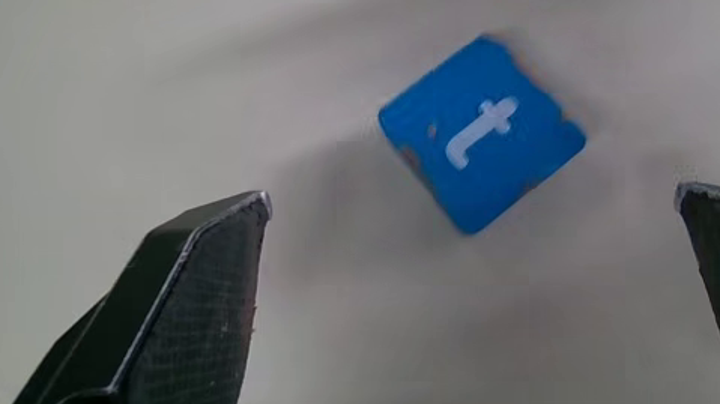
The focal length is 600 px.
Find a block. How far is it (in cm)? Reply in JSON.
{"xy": [480, 149], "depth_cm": 11.3}
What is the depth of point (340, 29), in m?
0.13
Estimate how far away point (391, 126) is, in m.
0.12
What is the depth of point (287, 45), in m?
0.13
